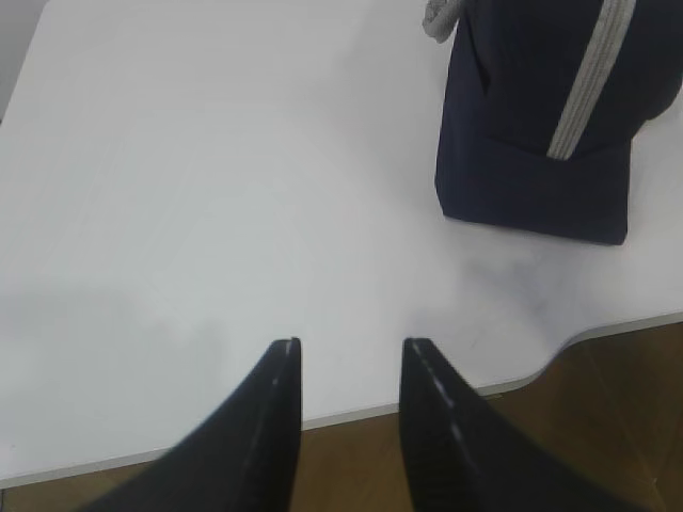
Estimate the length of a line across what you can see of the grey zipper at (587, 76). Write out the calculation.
True span: about 1.6 cm
Edges: (577, 73), (604, 83)
Span in the image = sqrt((604 - 577)^2 + (83 - 73)^2) = 29 px
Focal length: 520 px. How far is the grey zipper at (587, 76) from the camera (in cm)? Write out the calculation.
Depth = focal length * true span / span in the image = 520 * 1.6 / 29 = 28.7 cm
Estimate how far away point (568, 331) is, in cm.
36.4
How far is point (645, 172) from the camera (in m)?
0.445
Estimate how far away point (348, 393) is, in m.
0.349
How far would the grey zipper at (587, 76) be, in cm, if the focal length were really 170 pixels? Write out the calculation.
Depth = focal length * true span / span in the image = 170 * 1.6 / 29 = 9.4 cm
